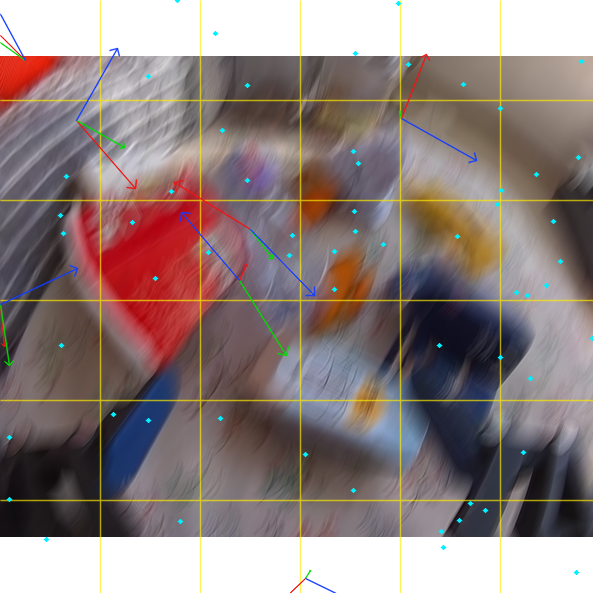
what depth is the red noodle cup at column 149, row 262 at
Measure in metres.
0.130

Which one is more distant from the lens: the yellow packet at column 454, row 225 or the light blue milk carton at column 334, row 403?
yellow packet

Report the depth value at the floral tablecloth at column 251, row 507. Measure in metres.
0.146

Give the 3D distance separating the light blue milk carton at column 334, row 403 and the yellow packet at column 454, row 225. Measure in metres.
0.209

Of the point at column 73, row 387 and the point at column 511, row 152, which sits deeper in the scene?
point at column 511, row 152

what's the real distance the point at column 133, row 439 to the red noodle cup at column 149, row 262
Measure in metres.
0.089

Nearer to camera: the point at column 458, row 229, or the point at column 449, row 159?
point at column 458, row 229

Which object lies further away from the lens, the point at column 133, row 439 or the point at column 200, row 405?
point at column 200, row 405

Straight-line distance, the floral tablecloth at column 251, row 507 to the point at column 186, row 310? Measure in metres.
0.133

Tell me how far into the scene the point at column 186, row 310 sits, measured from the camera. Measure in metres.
0.141

